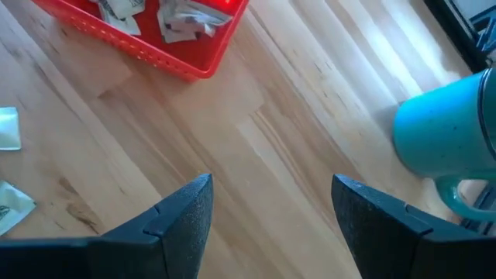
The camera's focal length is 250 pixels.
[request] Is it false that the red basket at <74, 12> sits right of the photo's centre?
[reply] yes
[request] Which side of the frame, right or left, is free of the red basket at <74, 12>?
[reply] right
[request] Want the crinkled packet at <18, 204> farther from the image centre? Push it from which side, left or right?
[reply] right
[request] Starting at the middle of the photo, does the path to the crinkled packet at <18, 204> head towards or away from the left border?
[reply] towards
